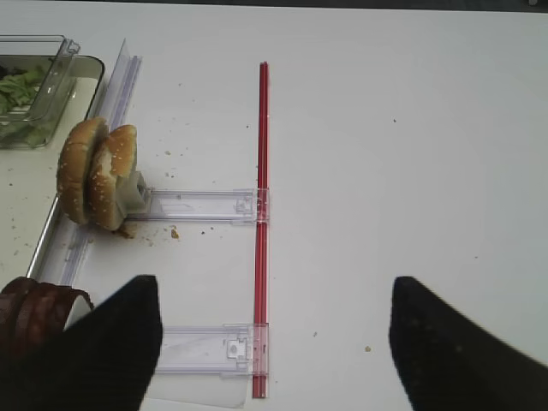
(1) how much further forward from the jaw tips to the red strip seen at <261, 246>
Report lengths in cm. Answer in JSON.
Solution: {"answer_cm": 23.8}
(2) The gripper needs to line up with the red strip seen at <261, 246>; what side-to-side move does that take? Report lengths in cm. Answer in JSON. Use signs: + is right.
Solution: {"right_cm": -1.2}
